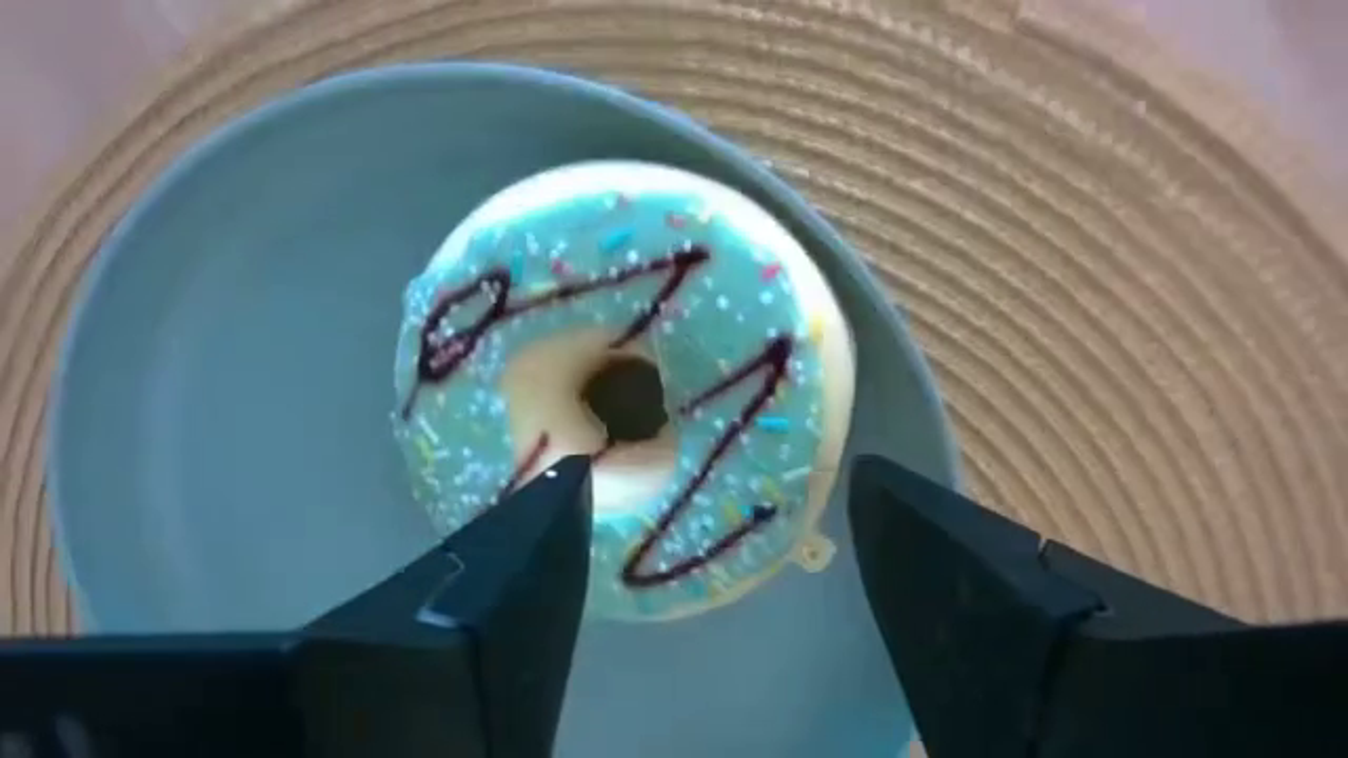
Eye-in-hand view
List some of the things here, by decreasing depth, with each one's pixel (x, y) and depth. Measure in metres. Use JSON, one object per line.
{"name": "light blue plate", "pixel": [222, 455], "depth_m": 0.151}
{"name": "round woven placemat", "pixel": [1125, 295], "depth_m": 0.127}
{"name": "blue frosted donut", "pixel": [563, 272], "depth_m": 0.108}

